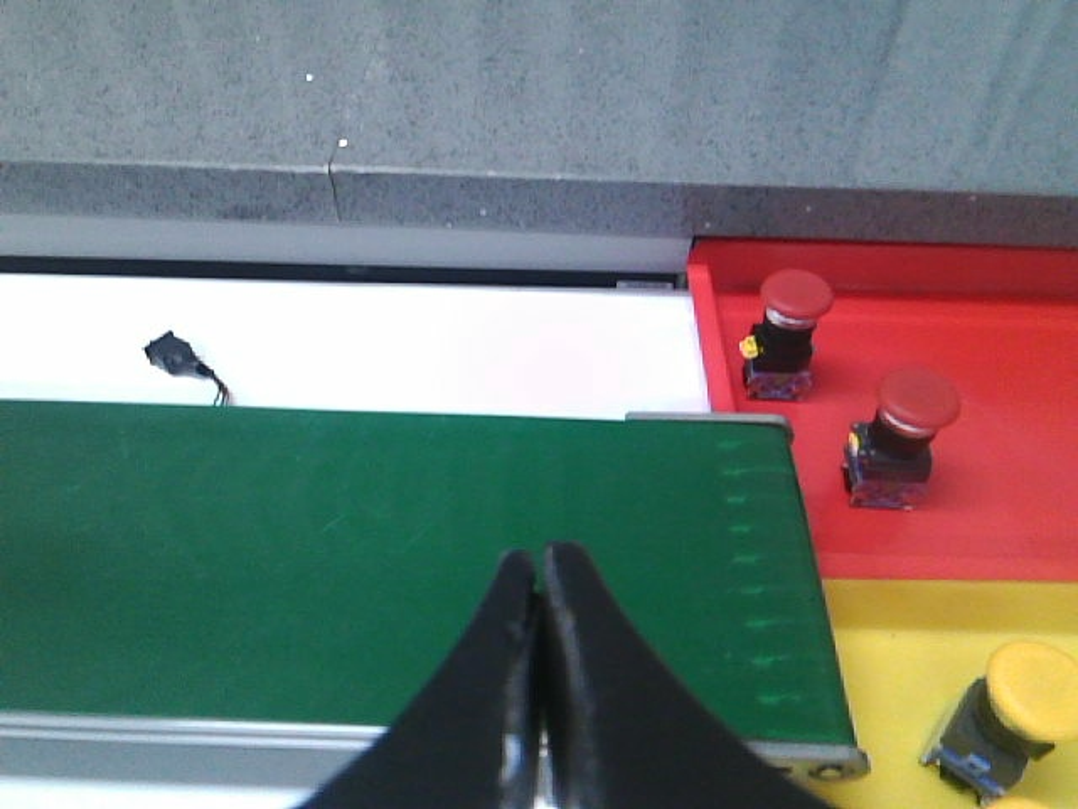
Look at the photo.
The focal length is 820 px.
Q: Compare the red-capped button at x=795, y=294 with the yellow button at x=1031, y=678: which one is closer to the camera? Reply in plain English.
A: The yellow button is closest.
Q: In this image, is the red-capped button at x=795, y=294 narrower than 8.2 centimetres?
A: yes
